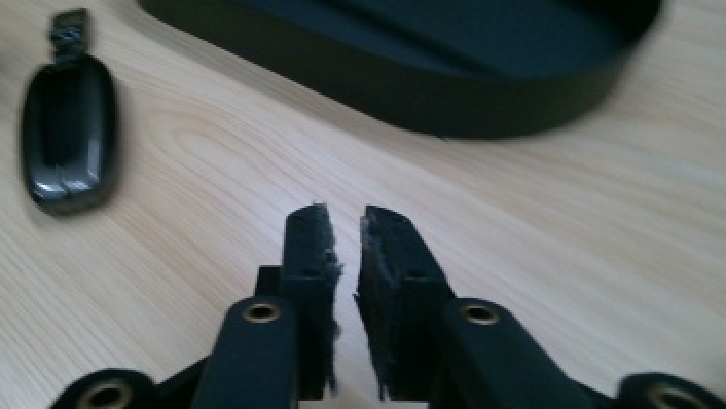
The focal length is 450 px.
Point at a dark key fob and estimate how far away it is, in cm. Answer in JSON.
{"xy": [70, 107], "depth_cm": 18.2}
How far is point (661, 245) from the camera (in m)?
0.15
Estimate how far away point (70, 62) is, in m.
0.20
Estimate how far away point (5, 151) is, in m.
0.19
